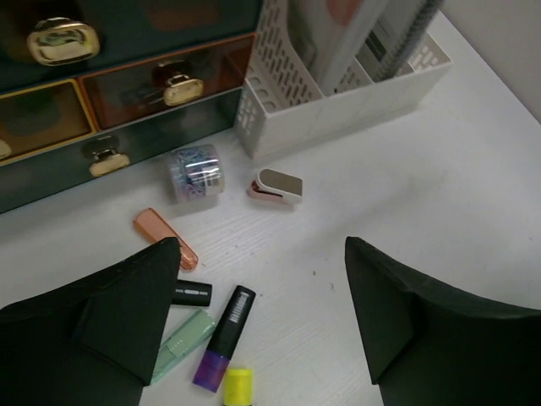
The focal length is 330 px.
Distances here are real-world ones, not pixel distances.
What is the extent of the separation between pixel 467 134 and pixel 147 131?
510 millimetres

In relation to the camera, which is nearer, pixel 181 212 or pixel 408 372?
pixel 408 372

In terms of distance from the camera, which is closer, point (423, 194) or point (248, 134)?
point (248, 134)

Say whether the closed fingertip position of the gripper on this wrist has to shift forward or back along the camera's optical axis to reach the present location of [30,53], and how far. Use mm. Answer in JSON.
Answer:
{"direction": "forward", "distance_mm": 63}

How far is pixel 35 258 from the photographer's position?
0.331 m

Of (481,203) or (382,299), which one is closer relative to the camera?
(382,299)

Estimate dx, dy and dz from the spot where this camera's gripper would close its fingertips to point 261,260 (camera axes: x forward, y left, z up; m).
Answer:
(0.237, 0.007, -0.046)

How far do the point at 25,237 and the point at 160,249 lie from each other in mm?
297

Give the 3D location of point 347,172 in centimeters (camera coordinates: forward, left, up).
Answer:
(46.7, -10.6, 5.0)

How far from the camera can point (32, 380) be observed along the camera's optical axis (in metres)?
0.062

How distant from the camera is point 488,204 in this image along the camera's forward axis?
508 millimetres

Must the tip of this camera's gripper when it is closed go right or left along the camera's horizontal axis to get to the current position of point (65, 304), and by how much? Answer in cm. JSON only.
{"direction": "left", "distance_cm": 4.1}

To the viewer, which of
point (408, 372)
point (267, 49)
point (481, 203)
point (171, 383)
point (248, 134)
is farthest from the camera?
point (481, 203)

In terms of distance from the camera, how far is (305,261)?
40.0cm

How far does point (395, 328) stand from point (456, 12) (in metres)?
0.809

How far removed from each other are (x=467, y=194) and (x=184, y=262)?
431 millimetres

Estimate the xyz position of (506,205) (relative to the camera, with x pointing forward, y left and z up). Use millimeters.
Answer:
(517, -370, 4)

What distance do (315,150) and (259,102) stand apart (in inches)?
5.20

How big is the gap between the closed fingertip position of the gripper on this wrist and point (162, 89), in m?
0.225

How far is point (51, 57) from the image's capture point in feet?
0.695

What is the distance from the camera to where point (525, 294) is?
0.459 metres

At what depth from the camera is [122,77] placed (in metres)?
0.270

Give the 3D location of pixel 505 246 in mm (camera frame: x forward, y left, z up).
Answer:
(484, -343, -57)

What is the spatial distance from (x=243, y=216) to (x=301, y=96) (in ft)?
0.579

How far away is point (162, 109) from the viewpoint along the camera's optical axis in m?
0.332

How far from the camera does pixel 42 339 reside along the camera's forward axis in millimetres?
62

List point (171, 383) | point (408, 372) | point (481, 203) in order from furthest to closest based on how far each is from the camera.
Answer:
point (481, 203), point (171, 383), point (408, 372)
